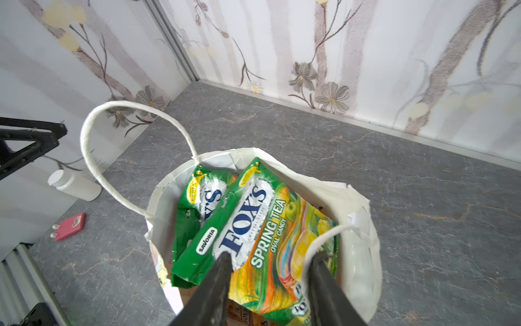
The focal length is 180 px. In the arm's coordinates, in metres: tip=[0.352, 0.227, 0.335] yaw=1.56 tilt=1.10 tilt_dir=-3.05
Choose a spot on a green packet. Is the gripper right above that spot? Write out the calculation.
Green packet: at (264, 225)
Going straight down, the gripper lands at: (298, 287)
Error right in the picture ≈ -0.005 m
Error up in the picture ≈ 0.026 m
Picture right, in the arm's axes = (cos(yaw), sin(yaw)) = (cos(1.56), sin(1.56)) = (0.011, 1.000)
Picture up, in the arm's axes = (-sin(yaw), cos(yaw)) = (-1.000, 0.011)
Move = error right × picture right + error up × picture up = -0.005 × (0.011, 1.000) + 0.026 × (-1.000, 0.011) = (-0.026, -0.005) m
New position = tip + move = (0.352, 0.227) + (-0.026, -0.005) = (0.326, 0.222) m
Distance to move = √((-0.026)² + (-0.005)²) = 0.026 m
Lined up (within 0.02 m)? 0.026 ≥ 0.02, so no
